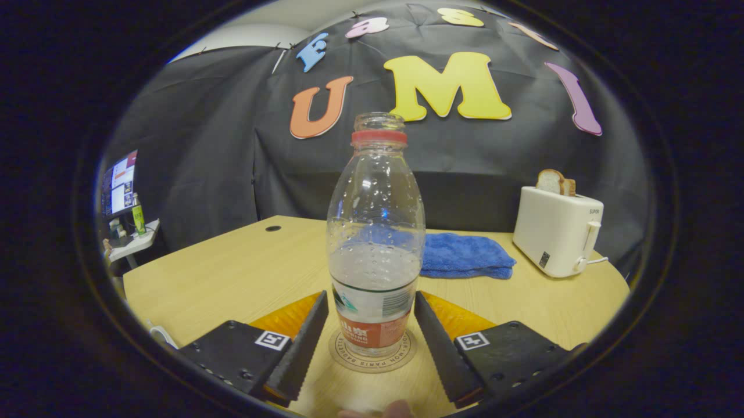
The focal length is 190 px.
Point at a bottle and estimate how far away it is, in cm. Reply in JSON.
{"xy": [375, 231], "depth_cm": 10.2}
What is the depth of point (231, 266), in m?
0.316
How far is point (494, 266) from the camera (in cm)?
26.5
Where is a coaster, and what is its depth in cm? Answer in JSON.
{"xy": [365, 364], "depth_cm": 12.8}
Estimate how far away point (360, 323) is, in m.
0.121
